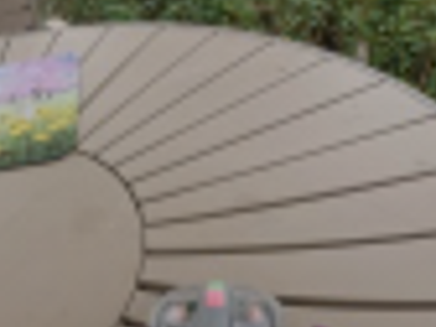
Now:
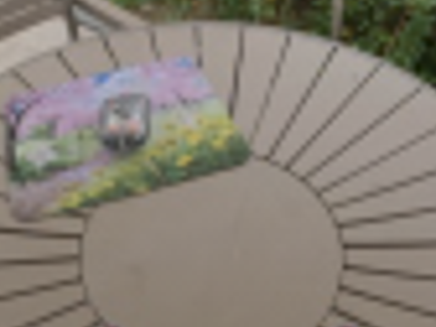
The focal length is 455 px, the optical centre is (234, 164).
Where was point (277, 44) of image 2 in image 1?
[195, 39]
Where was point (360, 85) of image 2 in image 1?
[283, 79]
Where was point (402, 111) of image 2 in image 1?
[337, 107]
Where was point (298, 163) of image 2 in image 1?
[136, 161]
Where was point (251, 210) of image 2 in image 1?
[31, 215]
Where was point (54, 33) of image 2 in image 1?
hidden
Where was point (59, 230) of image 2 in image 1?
out of view
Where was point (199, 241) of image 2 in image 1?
out of view
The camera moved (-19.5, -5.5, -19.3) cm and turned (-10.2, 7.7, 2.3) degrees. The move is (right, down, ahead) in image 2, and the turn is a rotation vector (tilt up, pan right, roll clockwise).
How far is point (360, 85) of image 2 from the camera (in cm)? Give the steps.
In image 1: (283, 79)
Lens distortion: too large to triangulate
Depth ≈ 62.8 cm
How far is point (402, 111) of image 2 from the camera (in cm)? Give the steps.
In image 1: (337, 107)
Lens distortion: too large to triangulate
Depth ≈ 59.4 cm
